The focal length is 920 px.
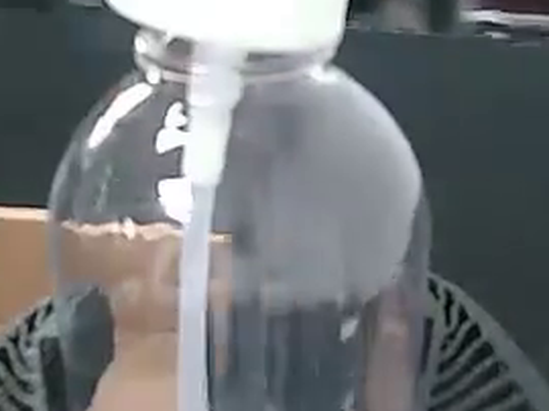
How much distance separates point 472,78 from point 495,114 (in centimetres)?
2.6

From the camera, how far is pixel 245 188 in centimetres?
9.6

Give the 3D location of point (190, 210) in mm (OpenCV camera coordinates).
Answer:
(-9, 1, 96)

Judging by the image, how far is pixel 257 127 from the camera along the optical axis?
96mm

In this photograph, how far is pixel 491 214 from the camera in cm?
34.5

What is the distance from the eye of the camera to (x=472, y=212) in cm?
34.7

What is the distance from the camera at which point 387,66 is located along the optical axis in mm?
413

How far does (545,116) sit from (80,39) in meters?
0.210

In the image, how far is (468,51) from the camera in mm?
416

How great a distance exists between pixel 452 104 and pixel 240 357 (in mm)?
308

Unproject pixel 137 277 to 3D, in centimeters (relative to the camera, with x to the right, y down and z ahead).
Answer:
(-1.5, 0.8, 9.9)

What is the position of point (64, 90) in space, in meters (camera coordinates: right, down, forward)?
(-0.091, -0.050, 0.398)

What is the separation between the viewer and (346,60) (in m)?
0.415

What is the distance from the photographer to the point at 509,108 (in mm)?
386

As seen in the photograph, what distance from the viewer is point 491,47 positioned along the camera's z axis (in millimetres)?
416
